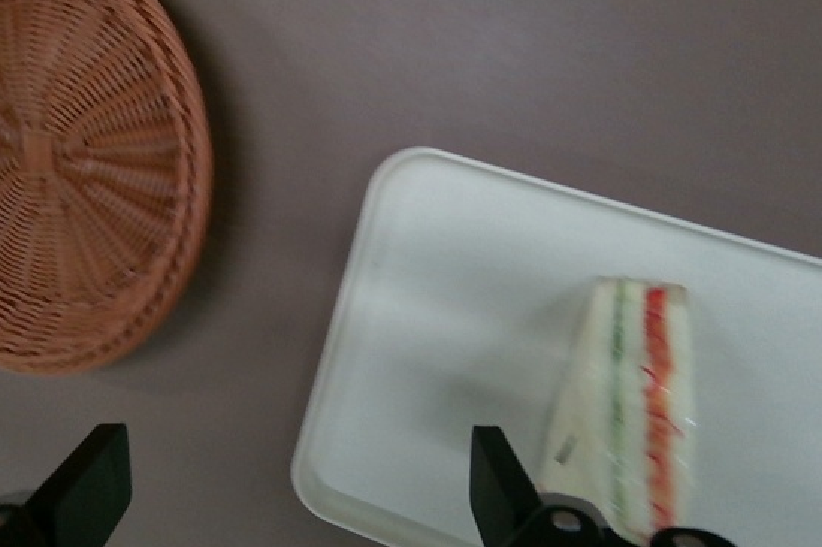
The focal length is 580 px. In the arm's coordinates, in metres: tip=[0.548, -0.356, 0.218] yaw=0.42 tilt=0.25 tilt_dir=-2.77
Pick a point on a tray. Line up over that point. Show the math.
Tray: pixel (474, 265)
Spot straight below the gripper: (410, 278)
Gap right in the image: about 0.039 m
Gap up in the image: about 0.010 m
Image right, in the arm's axes = (cos(yaw), sin(yaw)) = (cos(0.42), sin(0.42)) = (0.913, 0.408)
Image up, in the arm's axes = (-sin(yaw), cos(yaw)) = (-0.408, 0.913)
Move = gap right * image right + gap up * image up = 0.039 * (0.913, 0.408) + 0.010 * (-0.408, 0.913) = (0.032, 0.025) m
Goal = tip + move = (0.548, -0.356) + (0.032, 0.025) = (0.580, -0.331) m
Length of the move = sqrt(0.032^2 + 0.025^2) = 0.041 m
Already lined up (within 0.02 m)? 0.041 >= 0.02, so no
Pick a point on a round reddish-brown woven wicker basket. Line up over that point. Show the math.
Round reddish-brown woven wicker basket: pixel (39, 148)
Spot straight below the gripper: (410, 278)
Gap right in the image: about -0.258 m
Gap up in the image: about 0.085 m
Image right, in the arm's axes = (cos(yaw), sin(yaw)) = (cos(0.42), sin(0.42)) = (0.913, 0.408)
Image up, in the arm's axes = (-sin(yaw), cos(yaw)) = (-0.408, 0.913)
Move = gap right * image right + gap up * image up = -0.258 * (0.913, 0.408) + 0.085 * (-0.408, 0.913) = (-0.270, -0.028) m
Goal = tip + move = (0.548, -0.356) + (-0.270, -0.028) = (0.278, -0.384) m
Length of the move = sqrt((-0.270)^2 + (-0.028)^2) = 0.271 m
Already lined up (within 0.02 m)? 0.271 >= 0.02, so no
